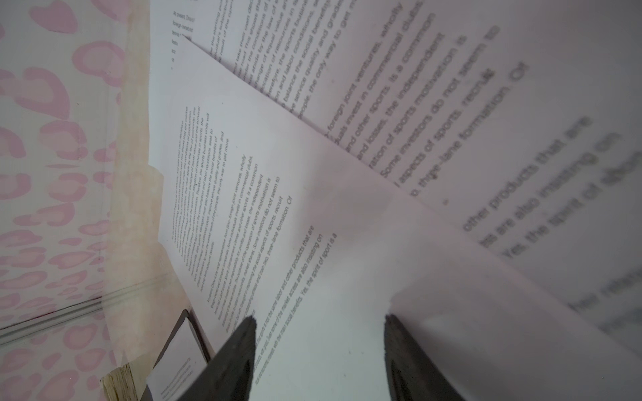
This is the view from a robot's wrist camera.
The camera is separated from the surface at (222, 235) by 17.4 centimeters.
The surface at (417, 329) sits 8.9 centimeters from the camera.
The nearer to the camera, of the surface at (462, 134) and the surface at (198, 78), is the surface at (462, 134).
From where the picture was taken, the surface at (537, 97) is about 6.0 centimeters away.
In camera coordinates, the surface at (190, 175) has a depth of 19.6 centimeters.
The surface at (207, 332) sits 21.5 centimeters from the camera.
